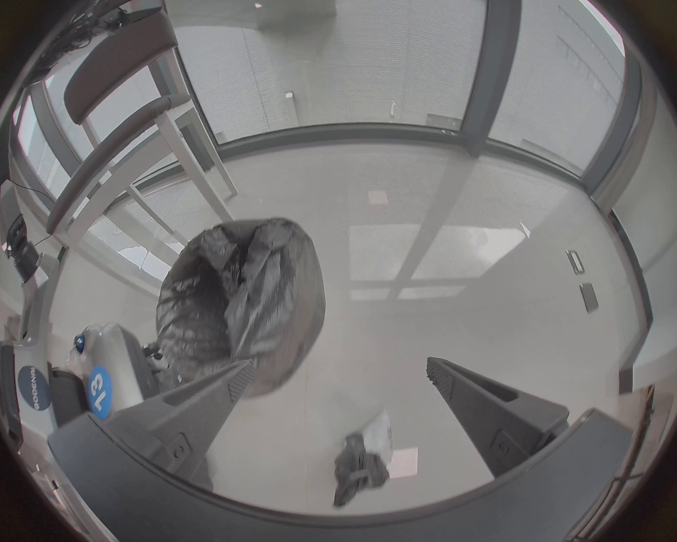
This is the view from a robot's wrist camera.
point (283, 307) / point (311, 166) distance (inches) = 28.4
distance camera to point (311, 166) (inches) = 28.2
camera distance point (354, 161) minus point (307, 395) (inches) = 14.6
lens-to-point (250, 291) distance (inches) = 7.3
